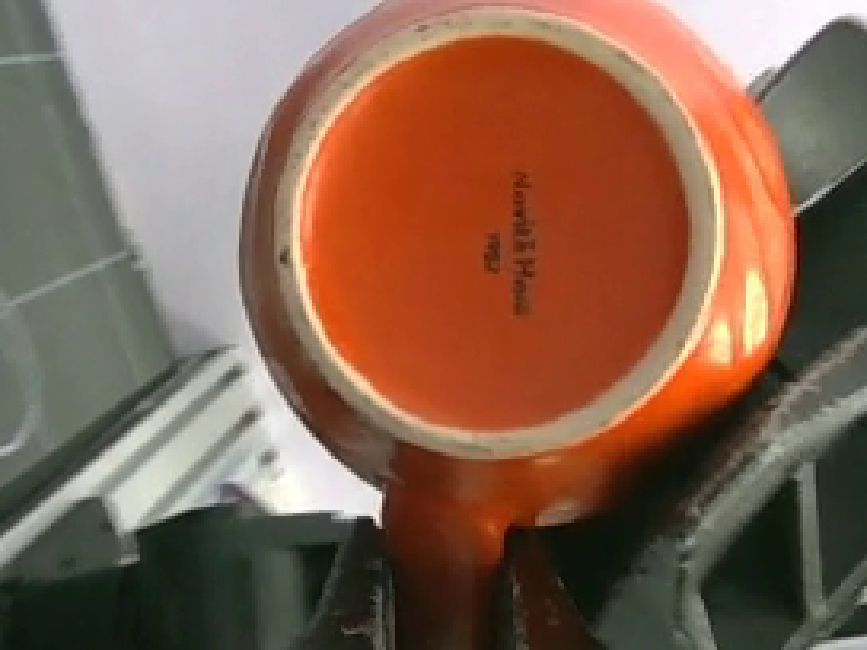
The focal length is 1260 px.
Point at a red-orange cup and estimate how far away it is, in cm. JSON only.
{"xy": [517, 256], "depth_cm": 10.4}
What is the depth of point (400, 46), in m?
0.104
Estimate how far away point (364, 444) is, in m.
0.110
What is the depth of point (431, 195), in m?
0.105
